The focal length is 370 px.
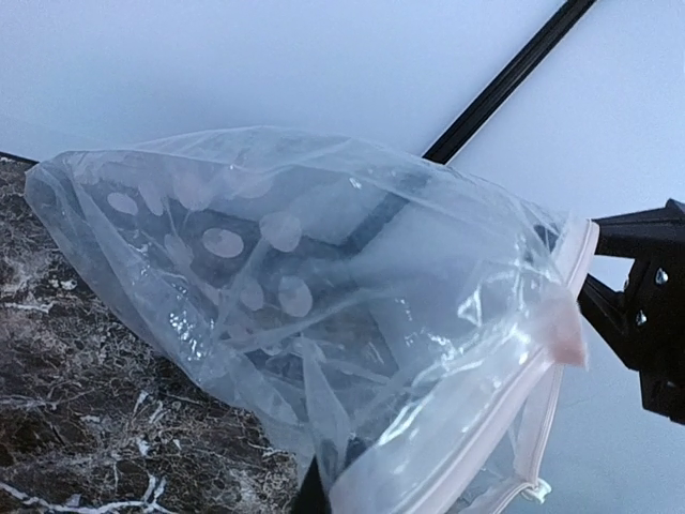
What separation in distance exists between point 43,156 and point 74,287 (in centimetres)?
21.2

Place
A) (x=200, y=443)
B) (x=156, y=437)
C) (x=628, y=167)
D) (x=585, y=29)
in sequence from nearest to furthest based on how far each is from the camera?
(x=156, y=437), (x=200, y=443), (x=628, y=167), (x=585, y=29)

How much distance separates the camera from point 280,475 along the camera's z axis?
0.971 ft

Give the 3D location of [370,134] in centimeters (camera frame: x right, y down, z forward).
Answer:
(6.0, -19.7, 56.2)

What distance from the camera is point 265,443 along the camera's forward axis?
31.4 cm

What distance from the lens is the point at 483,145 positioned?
1.959 ft

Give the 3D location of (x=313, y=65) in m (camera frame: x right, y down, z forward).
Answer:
(-0.027, -0.253, 0.439)

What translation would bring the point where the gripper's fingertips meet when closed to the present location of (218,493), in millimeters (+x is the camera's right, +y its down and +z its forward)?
(-96, 138, 156)

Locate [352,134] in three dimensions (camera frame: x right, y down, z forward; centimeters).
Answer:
(3.0, -19.2, 54.7)

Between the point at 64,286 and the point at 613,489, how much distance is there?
700 mm

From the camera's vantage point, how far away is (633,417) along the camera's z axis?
0.343m

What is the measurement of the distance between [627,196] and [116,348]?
0.654 meters

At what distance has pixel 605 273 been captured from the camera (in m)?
0.418

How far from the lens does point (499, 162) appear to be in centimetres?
57.0

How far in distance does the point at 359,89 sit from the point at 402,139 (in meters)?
0.139

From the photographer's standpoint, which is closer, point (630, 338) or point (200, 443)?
point (630, 338)

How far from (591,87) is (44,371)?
2.603ft

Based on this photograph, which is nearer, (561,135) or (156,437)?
(156,437)

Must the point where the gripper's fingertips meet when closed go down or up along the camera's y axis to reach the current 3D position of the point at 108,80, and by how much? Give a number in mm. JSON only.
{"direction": "up", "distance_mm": 260}

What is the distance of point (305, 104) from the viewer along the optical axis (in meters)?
0.479

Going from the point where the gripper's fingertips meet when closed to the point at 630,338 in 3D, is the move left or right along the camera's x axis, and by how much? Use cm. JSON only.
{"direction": "right", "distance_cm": 12.7}

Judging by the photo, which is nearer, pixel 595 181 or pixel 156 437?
pixel 156 437

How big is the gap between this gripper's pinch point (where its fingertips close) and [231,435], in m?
0.249

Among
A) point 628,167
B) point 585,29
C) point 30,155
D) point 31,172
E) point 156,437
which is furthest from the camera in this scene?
point 585,29

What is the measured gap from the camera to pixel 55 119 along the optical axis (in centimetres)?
33.2

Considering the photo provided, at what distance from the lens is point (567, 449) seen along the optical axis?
396 millimetres

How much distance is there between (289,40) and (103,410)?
44.2 centimetres
